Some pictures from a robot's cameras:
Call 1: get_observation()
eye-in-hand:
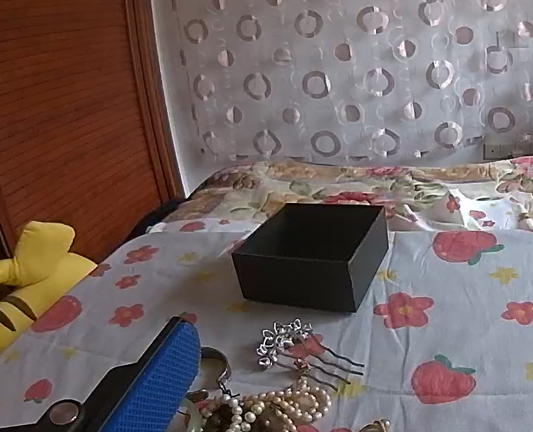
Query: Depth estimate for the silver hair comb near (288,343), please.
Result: Around 36.8 cm.
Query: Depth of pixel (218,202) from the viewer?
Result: Roughly 140.0 cm from the viewpoint.
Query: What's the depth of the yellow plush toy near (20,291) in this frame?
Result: I'd estimate 74.4 cm.
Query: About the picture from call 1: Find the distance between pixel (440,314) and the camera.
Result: 35.9 cm, roughly.
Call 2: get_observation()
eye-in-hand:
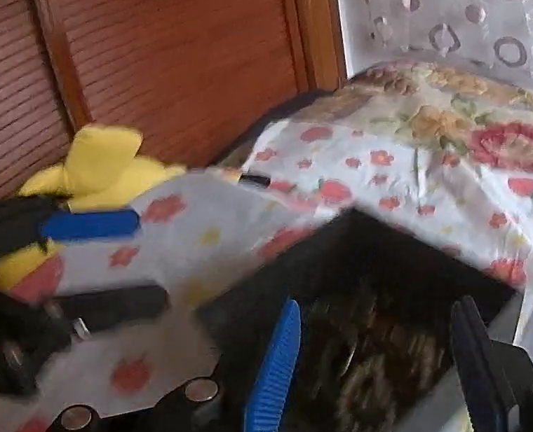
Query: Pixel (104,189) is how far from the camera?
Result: 71.0 cm from the camera.
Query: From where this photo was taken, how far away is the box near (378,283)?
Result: 26.5 cm, roughly.
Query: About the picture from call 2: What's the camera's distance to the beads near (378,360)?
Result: 22.0 cm, roughly.
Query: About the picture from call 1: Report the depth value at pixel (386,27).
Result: Approximately 191.9 cm.
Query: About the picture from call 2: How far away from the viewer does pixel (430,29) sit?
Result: I'd say 181.3 cm.
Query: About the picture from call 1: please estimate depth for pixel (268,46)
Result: 214.8 cm.
